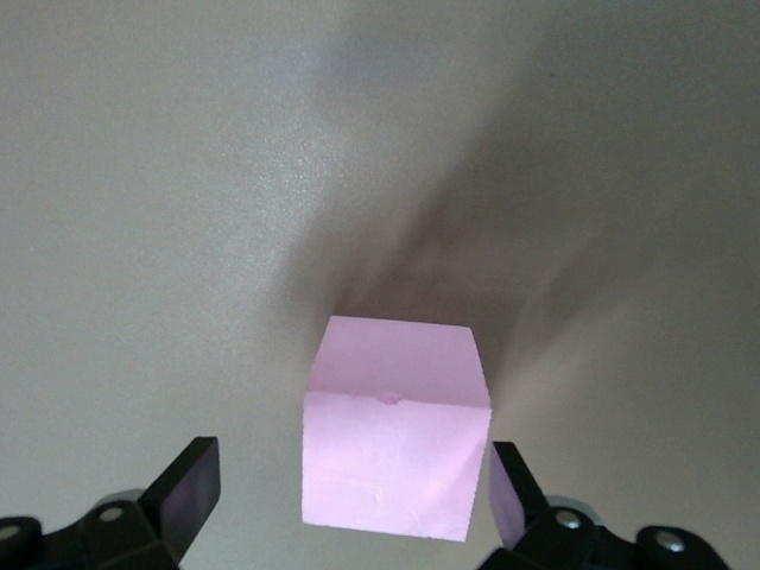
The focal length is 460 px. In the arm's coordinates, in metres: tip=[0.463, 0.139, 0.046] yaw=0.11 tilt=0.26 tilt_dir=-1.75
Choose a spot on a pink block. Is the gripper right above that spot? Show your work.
Pink block: pixel (396, 425)
Spot straight below the gripper: (354, 464)
Gap right in the picture ≈ 0.014 m
Gap up in the picture ≈ 0.021 m
Picture right, in the arm's axes = (cos(yaw), sin(yaw)) = (cos(0.11), sin(0.11)) = (0.994, 0.110)
Picture up, in the arm's axes = (-sin(yaw), cos(yaw)) = (-0.110, 0.994)
Move = gap right × picture right + gap up × picture up = 0.014 × (0.994, 0.110) + 0.021 × (-0.110, 0.994) = (0.012, 0.022) m
New position = tip + move = (0.463, 0.139) + (0.012, 0.022) = (0.475, 0.161) m
Length of the move = √(0.012² + 0.022²) = 0.025 m
Lined up (within 0.02 m)? 0.025 ≥ 0.02, so no
